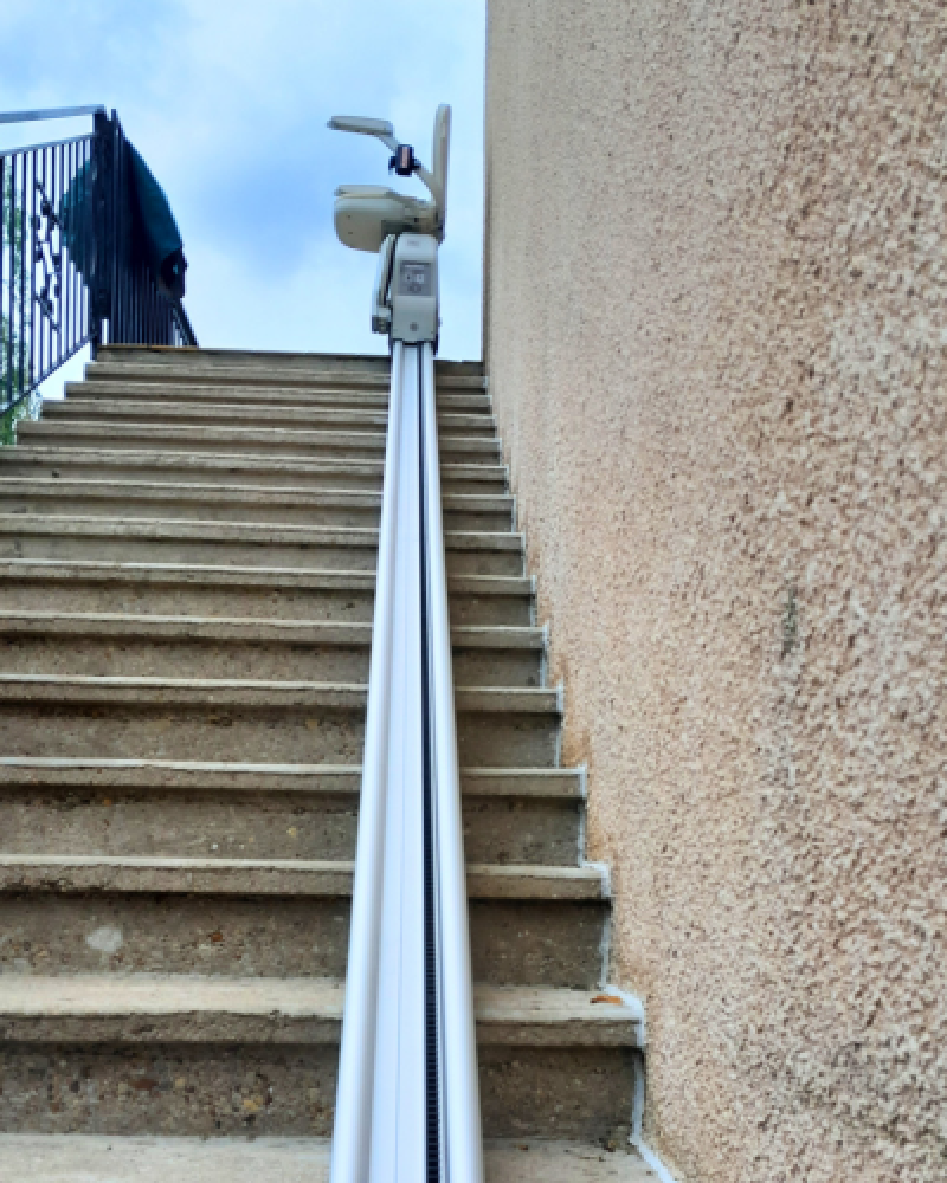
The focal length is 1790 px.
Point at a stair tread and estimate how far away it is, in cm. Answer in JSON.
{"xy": [230, 434], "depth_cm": 466.4}
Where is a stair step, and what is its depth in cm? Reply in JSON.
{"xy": [235, 438], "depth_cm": 466.2}
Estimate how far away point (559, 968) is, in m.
3.164
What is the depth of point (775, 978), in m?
2.563
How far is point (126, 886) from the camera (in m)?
3.152
